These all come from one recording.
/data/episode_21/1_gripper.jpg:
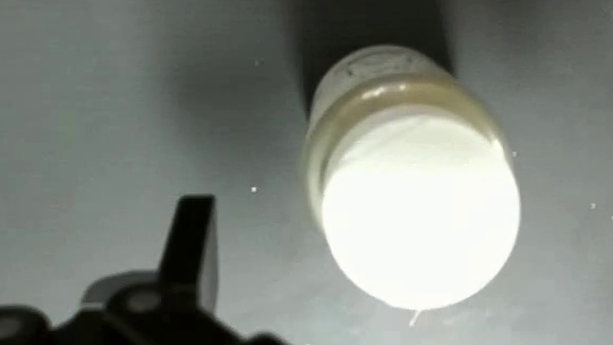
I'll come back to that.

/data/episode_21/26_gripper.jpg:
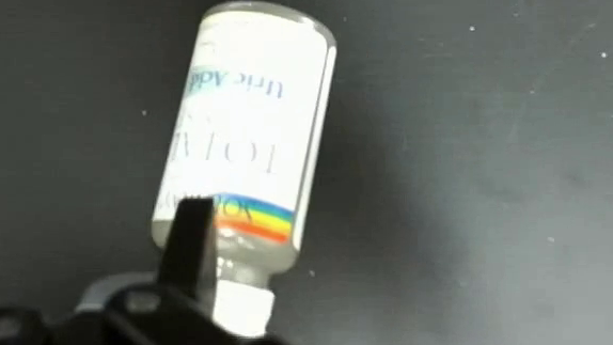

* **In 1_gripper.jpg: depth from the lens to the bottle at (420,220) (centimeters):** 18.7
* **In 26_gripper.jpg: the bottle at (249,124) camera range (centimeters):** 24.6
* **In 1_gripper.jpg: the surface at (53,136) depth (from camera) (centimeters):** 26.7
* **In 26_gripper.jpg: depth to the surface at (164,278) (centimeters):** 12.4
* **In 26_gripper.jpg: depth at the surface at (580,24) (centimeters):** 32.7
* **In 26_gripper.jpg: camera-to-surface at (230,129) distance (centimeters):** 24.7
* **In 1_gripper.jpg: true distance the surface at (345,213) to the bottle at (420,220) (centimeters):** 1.8
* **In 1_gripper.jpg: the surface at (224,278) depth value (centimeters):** 27.9
